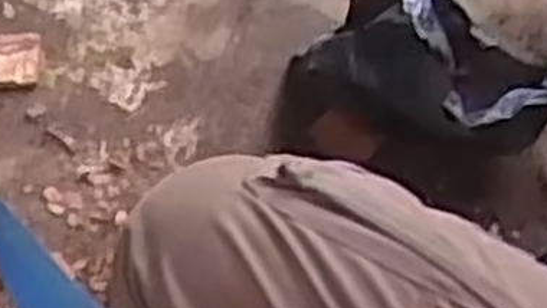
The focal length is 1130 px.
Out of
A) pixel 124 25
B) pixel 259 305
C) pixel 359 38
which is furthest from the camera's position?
pixel 124 25

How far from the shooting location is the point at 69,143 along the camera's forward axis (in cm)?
99.4

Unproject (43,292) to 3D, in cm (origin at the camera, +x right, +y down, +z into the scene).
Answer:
(-16.5, 10.0, 82.8)

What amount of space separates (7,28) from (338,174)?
58.1 centimetres

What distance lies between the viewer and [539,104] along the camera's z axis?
37.21 inches

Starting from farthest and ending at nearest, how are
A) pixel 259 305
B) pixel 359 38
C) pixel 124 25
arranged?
pixel 124 25 > pixel 359 38 > pixel 259 305

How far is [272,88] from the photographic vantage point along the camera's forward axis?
1051mm

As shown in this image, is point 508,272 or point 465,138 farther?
point 465,138

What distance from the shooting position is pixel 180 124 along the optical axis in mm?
1018

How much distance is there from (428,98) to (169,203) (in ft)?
1.513

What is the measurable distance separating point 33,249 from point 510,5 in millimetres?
542

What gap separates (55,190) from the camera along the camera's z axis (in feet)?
3.165

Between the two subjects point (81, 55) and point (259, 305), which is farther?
point (81, 55)

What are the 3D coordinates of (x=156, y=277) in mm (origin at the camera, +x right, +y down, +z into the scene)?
(-54, 57, 525)

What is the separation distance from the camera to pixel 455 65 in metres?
0.999

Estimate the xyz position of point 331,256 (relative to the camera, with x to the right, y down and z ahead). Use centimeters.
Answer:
(2.7, 4.7, 52.2)

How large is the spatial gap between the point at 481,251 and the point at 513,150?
1.452 ft

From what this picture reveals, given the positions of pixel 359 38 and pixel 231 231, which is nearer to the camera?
pixel 231 231

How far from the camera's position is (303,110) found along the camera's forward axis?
3.321 feet

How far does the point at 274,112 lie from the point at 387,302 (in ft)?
1.759

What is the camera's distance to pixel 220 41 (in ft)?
3.508

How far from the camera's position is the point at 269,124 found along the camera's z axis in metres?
1.030
